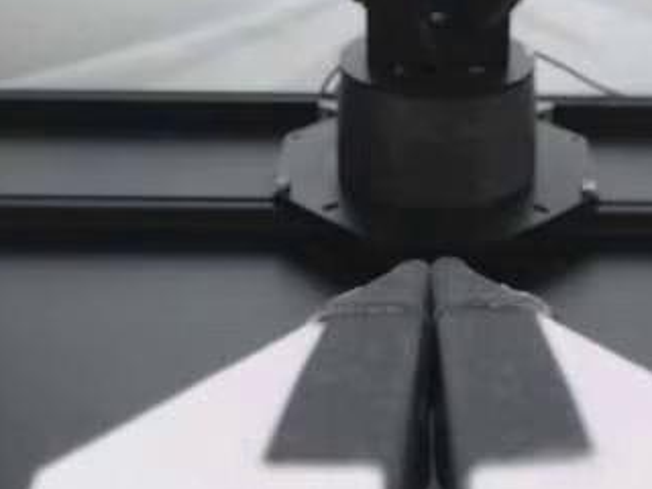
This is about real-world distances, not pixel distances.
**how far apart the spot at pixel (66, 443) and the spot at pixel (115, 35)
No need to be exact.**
~50 centimetres

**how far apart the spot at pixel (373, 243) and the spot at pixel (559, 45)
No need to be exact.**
~36 centimetres

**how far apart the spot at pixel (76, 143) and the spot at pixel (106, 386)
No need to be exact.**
~30 centimetres

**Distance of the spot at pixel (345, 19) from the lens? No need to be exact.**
~105 centimetres

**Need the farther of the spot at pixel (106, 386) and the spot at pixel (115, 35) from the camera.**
The spot at pixel (115, 35)

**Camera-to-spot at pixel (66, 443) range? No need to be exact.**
~64 centimetres

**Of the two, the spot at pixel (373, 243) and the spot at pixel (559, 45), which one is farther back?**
The spot at pixel (559, 45)

